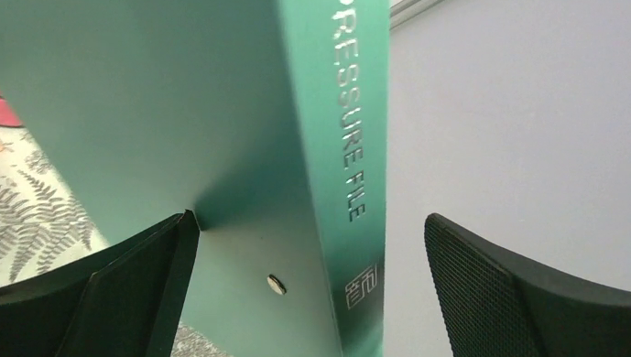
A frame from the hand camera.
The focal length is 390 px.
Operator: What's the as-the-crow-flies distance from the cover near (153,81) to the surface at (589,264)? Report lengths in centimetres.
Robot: approximately 57.2 centimetres
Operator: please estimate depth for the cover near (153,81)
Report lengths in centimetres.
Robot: approximately 10.3 centimetres
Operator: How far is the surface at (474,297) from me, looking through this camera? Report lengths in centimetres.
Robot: approximately 10.2 centimetres
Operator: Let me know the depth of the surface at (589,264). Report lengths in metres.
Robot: approximately 0.499 metres
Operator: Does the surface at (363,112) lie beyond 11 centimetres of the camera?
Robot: no
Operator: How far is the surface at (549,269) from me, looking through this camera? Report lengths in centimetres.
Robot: approximately 9.1 centimetres
